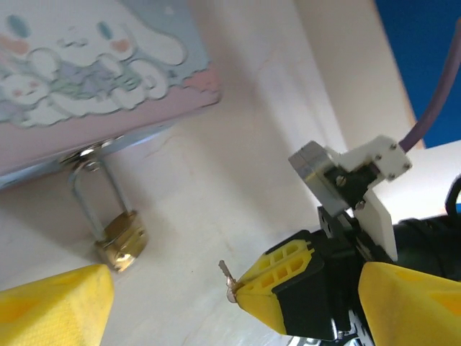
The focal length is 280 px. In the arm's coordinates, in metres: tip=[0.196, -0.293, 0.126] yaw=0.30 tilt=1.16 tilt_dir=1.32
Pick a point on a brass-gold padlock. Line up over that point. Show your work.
Brass-gold padlock: at (121, 245)
Spot straight below the gripper: (87, 291)
Offset right in the picture ~ 0.005 m
Offset up in the picture ~ 0.024 m
Picture right, in the arm's axes = (cos(yaw), sin(yaw)) = (cos(0.30), sin(0.30)) = (0.955, 0.296)
Picture up, in the arm's axes = (-sin(yaw), cos(yaw)) = (-0.296, 0.955)
Move = offset right * picture right + offset up * picture up = 0.005 * (0.955, 0.296) + 0.024 * (-0.296, 0.955) = (-0.002, 0.024) m
New position = tip + move = (0.196, -0.293) + (-0.002, 0.024) = (0.194, -0.269) m
Distance to move = sqrt((-0.002)**2 + 0.024**2) = 0.024 m
Lined up to begin with (within 0.02 m)? 0.024 >= 0.02, so no
